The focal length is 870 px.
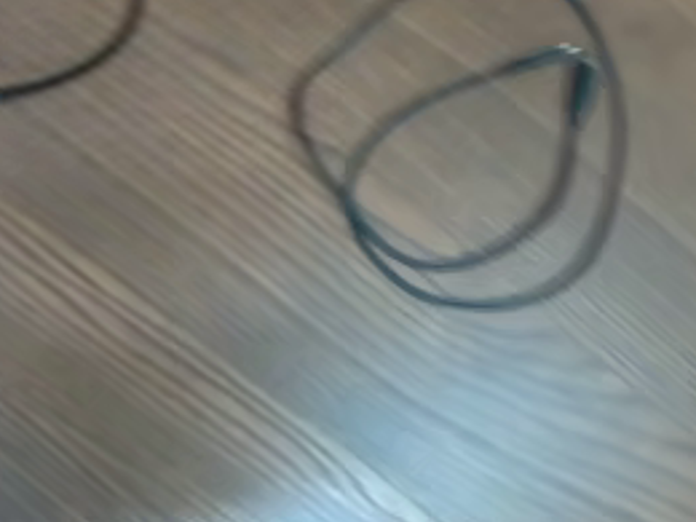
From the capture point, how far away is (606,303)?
47.6cm

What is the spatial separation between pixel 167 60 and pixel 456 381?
0.714 ft

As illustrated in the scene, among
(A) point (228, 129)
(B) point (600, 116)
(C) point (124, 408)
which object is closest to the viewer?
(C) point (124, 408)

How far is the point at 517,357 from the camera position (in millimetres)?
464

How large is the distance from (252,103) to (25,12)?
0.364ft

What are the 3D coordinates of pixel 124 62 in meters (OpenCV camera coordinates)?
(-0.105, -0.096, 0.461)

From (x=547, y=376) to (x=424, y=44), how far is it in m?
0.19

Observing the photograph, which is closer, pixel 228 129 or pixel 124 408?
pixel 124 408

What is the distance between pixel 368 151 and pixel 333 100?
3.2 centimetres

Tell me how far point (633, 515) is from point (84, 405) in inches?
11.33

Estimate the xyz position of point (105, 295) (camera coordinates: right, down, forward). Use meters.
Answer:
(-0.111, 0.017, 0.440)

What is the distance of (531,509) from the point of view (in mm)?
450

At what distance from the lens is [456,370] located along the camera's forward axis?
1.501ft

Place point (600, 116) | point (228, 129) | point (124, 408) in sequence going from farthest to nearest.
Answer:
point (600, 116) > point (228, 129) > point (124, 408)

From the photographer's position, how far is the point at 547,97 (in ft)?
1.61

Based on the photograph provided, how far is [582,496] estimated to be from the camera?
0.46 meters

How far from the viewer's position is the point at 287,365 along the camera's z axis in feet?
1.46

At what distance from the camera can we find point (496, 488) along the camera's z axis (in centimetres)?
45.0

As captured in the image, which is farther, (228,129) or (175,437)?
(228,129)

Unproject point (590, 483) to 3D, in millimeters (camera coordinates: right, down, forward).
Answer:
(132, 122, 457)

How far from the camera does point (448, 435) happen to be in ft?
1.48

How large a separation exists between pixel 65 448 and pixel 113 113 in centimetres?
16.1
